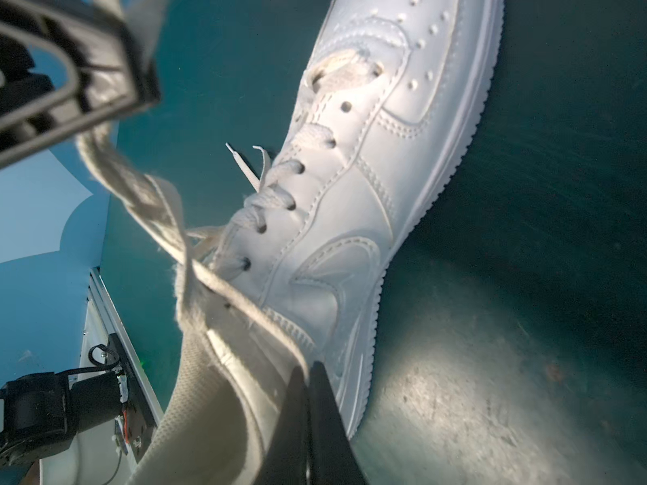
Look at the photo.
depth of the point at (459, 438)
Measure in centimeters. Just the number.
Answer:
14.5
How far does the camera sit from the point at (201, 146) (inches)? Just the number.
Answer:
11.5
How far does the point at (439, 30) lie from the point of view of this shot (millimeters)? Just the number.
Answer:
95
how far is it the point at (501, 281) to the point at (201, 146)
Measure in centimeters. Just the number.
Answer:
29.5
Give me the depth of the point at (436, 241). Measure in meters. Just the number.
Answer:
0.148
